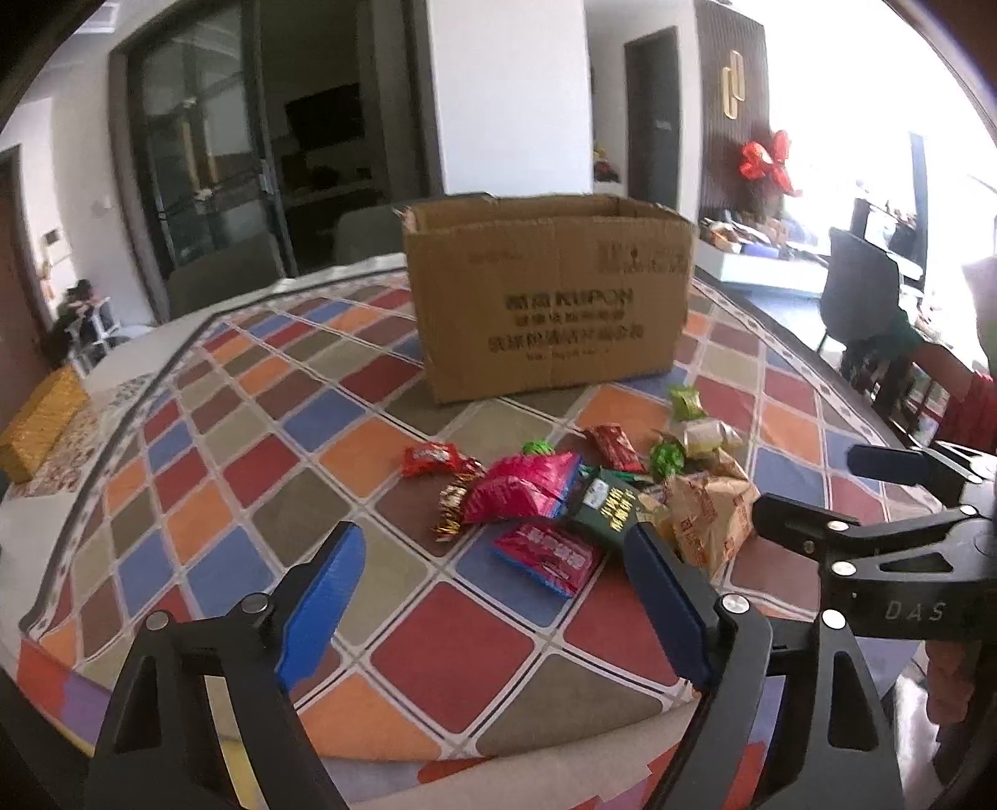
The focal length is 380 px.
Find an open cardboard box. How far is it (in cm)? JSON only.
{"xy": [549, 292], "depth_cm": 27.1}
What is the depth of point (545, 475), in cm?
21.7
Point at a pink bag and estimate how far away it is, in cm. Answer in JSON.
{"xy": [520, 486], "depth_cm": 20.8}
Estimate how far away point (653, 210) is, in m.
0.308
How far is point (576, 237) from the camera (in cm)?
24.4
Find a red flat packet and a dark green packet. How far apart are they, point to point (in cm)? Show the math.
Red flat packet: at (545, 554), depth ≈ 20.6 cm
Dark green packet: at (607, 505), depth ≈ 20.9 cm
Difference across the image ≈ 4.5 cm
Depth difference = 20.9 − 20.6 = 0.3 cm
Total distance = √(difference across the image² + depth difference²) = √(4.5² + 0.3²) = 4.5 cm
